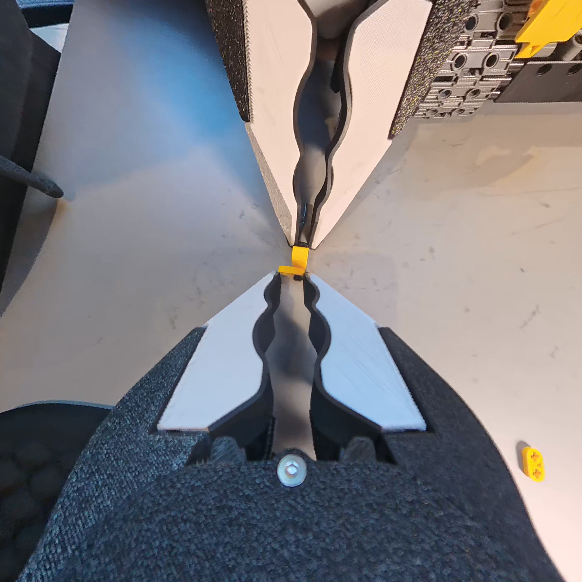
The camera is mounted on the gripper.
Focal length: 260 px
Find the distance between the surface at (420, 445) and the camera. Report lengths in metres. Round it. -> 0.06 m.
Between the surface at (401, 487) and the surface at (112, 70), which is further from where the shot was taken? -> The surface at (112, 70).
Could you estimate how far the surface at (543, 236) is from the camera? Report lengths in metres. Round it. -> 0.16 m.
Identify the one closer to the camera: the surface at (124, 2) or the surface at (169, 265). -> The surface at (169, 265).
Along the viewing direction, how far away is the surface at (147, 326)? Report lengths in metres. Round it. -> 0.15 m.
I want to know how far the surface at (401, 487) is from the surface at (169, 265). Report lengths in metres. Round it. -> 0.16 m.
